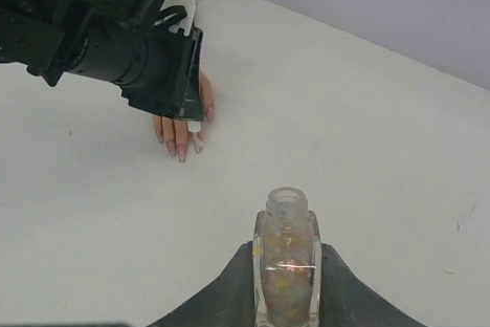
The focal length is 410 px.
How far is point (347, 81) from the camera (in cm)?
65.2
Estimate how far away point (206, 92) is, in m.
0.586
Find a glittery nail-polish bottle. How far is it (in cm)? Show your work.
Pixel: (287, 242)
Edges: (254, 265), (319, 265)
Apparent size = 319 - 254 = 65 px
True size: about 1.9 cm
Distance from the camera = focal length * true size / apparent size = 410 * 1.9 / 65 = 12.0 cm
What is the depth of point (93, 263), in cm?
45.5
